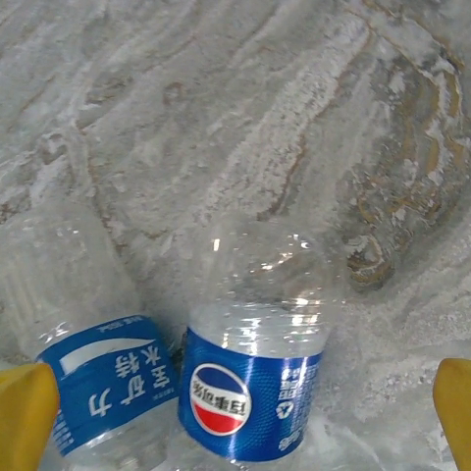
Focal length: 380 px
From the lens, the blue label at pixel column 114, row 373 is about seven inches away.
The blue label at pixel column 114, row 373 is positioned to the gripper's left.
